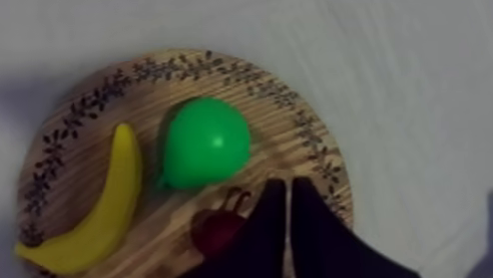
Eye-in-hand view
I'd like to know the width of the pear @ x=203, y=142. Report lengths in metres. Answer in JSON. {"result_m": 0.070}
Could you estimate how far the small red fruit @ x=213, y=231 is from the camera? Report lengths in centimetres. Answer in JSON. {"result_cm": 31.9}
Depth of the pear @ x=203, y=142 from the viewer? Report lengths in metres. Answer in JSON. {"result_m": 0.302}
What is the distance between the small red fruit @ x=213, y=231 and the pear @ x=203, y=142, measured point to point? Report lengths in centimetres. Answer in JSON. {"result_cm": 8.0}
